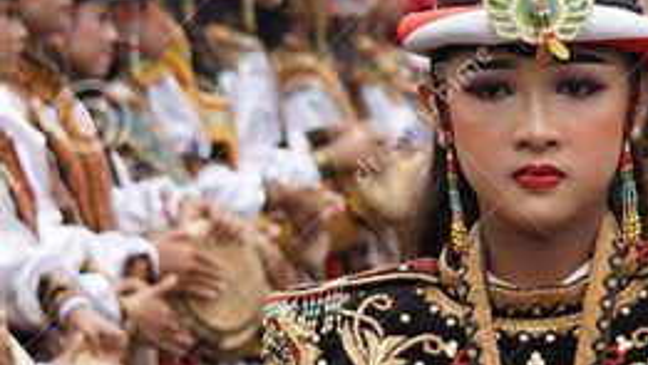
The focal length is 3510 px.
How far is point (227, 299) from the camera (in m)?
9.438
